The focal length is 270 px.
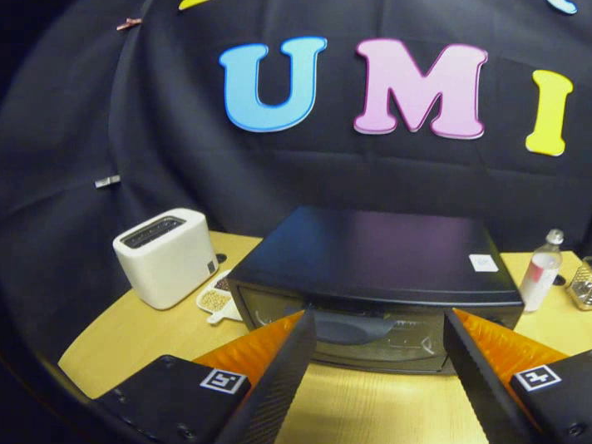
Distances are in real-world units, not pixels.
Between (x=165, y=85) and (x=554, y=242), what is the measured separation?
1.211 meters

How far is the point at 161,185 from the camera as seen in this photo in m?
0.977

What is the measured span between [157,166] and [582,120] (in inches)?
61.51

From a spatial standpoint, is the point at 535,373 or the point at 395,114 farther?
the point at 395,114

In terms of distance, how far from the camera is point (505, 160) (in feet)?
2.024

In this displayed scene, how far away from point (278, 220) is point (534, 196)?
0.867m

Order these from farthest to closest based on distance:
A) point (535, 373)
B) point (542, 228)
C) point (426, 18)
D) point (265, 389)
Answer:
point (542, 228) > point (426, 18) > point (265, 389) > point (535, 373)

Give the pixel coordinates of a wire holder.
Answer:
(590, 283)

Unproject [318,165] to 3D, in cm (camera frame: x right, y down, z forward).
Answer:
(6.1, -19.1, 79.9)

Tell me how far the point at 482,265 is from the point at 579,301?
33.5 cm

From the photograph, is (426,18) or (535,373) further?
(426,18)

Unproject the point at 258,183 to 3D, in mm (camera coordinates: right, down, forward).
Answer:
(-127, -139, 873)

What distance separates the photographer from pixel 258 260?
336mm

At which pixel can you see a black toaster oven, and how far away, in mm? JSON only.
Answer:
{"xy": [375, 263], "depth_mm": 305}

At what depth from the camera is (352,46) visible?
0.620m

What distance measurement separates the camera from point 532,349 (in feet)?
0.226

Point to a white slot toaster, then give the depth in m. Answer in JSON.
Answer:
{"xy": [167, 256], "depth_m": 0.500}

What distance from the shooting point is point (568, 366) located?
4.2cm

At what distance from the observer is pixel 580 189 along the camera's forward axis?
1.825 feet

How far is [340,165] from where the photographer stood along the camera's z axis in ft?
2.559

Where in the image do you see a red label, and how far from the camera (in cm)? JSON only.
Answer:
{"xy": [537, 271], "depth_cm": 30.4}

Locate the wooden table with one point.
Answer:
(370, 421)
